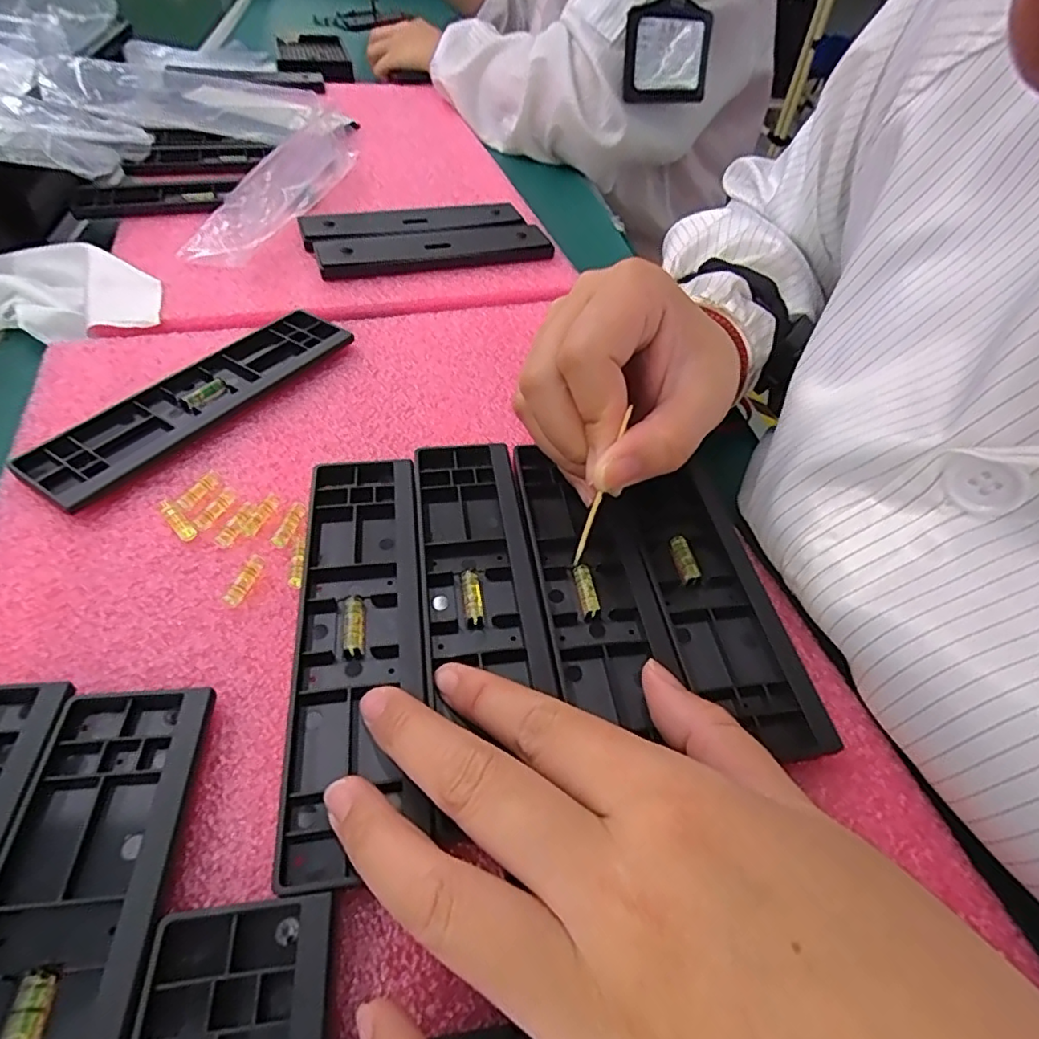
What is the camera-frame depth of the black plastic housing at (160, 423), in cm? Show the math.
Opposite edges: (36, 490), (336, 328)
Physical size across the view ≈ 16.5 cm
Size in the image = √((336 − 36)² + (490 − 328)²) = 341 px
Focal length ≈ 580 px
Depth = focal length × physical size / size in the image = 580 × 16.5 / 341 = 28.1 cm
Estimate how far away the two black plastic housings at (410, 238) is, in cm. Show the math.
Opposite edges: (305, 249), (544, 233)
Physical size across the view ≈ 17.0 cm
Size in the image = √((544 − 305)² + (249 − 233)²) = 240 px
Depth = focal length × physical size / size in the image = 580 × 17.0 / 240 = 41.1 cm
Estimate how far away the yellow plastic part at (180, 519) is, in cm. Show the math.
Opposite edges: (162, 501), (192, 541)
Physical size across the view ≈ 2.0 cm
Size in the image = √((192 − 162)² + (541 − 501)²) = 50 px
Depth = focal length × physical size / size in the image = 580 × 2.0 / 50 = 23.2 cm
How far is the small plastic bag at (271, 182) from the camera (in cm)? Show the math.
Opposite edges: (188, 261), (351, 119)
Physical size across the view ≈ 16.9 cm
Size in the image = √((351 − 188)² + (261 − 119)²) = 216 px
Depth = focal length × physical size / size in the image = 580 × 16.9 / 216 = 45.4 cm
